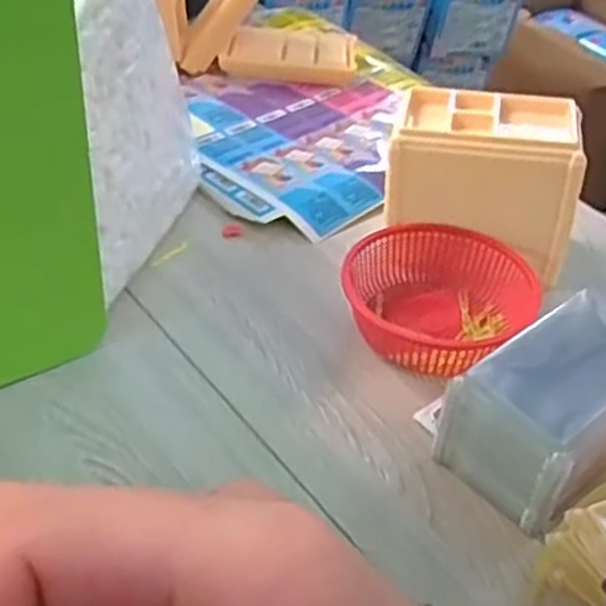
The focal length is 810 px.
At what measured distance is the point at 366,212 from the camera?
2.223 feet

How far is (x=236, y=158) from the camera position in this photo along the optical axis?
0.734 m

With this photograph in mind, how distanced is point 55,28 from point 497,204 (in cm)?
32.6

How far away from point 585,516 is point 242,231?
1.203ft

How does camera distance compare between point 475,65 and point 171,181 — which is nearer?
point 171,181

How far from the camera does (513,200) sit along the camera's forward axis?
59.1 centimetres

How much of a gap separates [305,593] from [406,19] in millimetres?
1267

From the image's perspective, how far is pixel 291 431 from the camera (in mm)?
498

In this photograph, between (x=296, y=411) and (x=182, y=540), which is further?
(x=296, y=411)

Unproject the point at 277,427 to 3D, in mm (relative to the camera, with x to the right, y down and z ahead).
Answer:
(-16, 78, 500)

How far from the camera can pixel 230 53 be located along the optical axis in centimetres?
86.0

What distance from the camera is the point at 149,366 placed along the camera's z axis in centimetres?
53.4

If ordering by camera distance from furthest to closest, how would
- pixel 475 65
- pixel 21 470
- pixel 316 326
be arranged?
pixel 475 65, pixel 316 326, pixel 21 470

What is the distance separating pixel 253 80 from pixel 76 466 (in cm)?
50.6

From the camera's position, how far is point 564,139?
1.866 feet

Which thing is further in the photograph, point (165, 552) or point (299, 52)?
point (299, 52)

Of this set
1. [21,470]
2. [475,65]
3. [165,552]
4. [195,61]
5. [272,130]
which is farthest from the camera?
[475,65]

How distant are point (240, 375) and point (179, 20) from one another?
1.519 feet

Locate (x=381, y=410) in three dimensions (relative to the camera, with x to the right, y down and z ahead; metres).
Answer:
(0.050, 0.069, 0.512)

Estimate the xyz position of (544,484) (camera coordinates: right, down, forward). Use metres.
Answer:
(0.128, 0.097, 0.417)

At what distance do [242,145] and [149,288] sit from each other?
0.212m

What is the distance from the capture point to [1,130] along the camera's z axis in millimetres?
465

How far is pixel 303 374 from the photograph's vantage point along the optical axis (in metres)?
0.535
